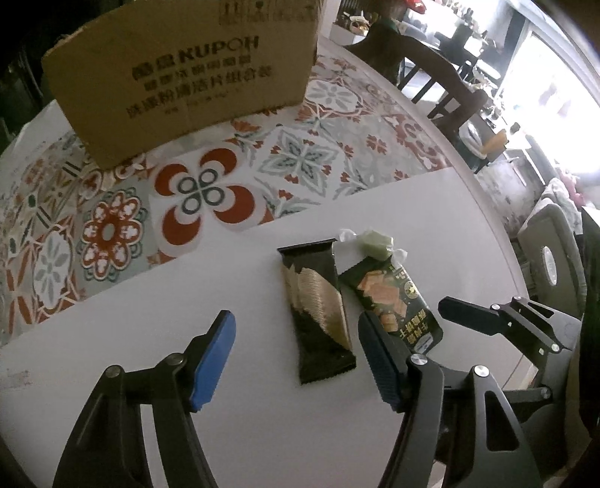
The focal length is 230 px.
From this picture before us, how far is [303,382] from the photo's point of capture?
0.133m

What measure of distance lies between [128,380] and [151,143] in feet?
0.661

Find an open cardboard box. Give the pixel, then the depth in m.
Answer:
(187, 75), 0.125 m

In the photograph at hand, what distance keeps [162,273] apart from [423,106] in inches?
22.61

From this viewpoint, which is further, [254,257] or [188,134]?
[188,134]

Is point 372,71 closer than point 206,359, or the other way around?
point 206,359

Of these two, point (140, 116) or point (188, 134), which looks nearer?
point (140, 116)

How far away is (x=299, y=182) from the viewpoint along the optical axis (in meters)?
0.183

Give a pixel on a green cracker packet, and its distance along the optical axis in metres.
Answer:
(393,300), 0.148 metres

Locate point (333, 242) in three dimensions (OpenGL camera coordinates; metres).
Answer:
(0.025, 0.009, -0.159)

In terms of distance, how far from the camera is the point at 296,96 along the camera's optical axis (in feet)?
0.668

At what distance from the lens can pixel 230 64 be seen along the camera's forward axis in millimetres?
134

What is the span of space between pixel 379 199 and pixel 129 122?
0.756 feet

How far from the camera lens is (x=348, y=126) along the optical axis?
0.218 m

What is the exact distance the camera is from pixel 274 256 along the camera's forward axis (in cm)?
16.0

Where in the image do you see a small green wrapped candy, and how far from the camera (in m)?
(375,244), 0.159 m

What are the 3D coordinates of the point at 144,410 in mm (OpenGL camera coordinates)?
(-109, -110, -109)

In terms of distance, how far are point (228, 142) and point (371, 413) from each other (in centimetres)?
25.3

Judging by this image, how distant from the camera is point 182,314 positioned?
138 mm

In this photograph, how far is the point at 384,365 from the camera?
0.076 meters
